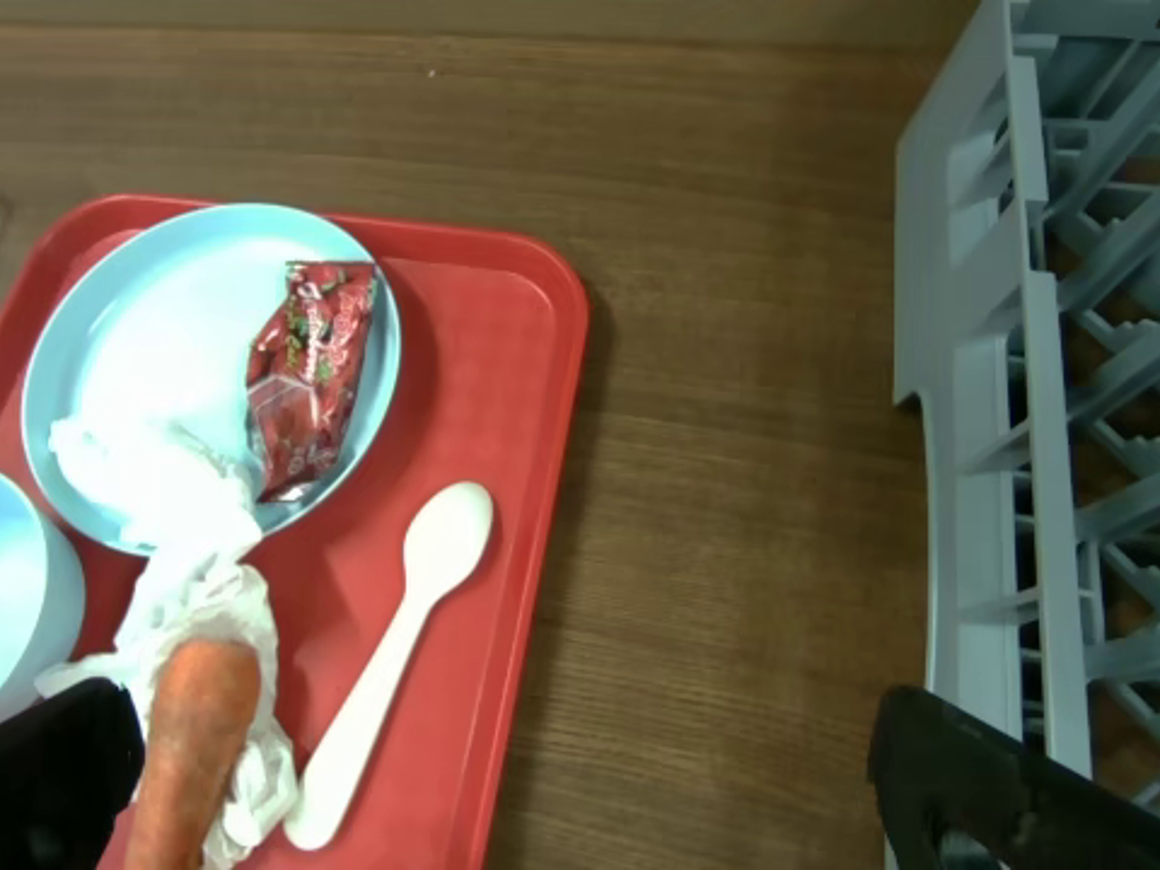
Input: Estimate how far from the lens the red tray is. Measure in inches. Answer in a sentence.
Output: From the lens, the red tray is about 15.2 in away.
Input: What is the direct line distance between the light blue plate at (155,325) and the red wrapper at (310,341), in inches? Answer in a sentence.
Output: Between the light blue plate at (155,325) and the red wrapper at (310,341), the distance is 3.8 in.
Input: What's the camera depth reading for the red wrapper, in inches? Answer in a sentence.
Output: The distance from the camera to the red wrapper is 14.3 in.
